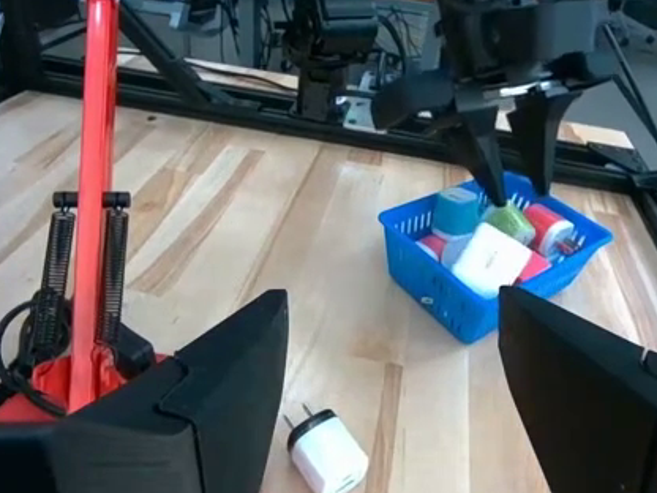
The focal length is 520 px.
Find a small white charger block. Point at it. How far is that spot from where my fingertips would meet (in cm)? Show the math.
Where the fingertips would meet: at (405, 317), depth ≈ 10.9 cm
Small white charger block: at (329, 455), depth ≈ 26.3 cm
Ahead = object depth - fingertip depth = 26.3 - 10.9 = 15.4 cm
Right of the fingertips ≈ -2.4 cm
Down from the fingertips ≈ 9.7 cm
Total distance = √(ahead² + right² + down²) = √(15.4² + (-2.4)² + 9.7²) = 18.4 cm
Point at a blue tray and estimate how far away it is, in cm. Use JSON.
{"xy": [461, 310], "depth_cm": 35.1}
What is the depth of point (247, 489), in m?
0.079
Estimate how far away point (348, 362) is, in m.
0.347
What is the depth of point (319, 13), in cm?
49.6
